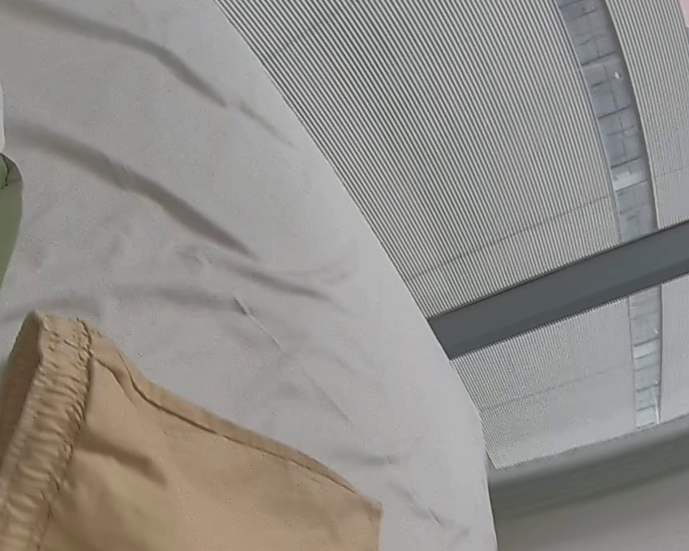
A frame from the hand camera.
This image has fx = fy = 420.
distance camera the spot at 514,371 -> About 152.2 cm.
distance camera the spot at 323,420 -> About 46.8 cm.
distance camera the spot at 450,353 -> About 142.2 cm.
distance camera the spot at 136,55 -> About 46.1 cm.
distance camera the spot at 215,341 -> About 36.4 cm.
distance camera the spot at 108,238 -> About 30.3 cm.
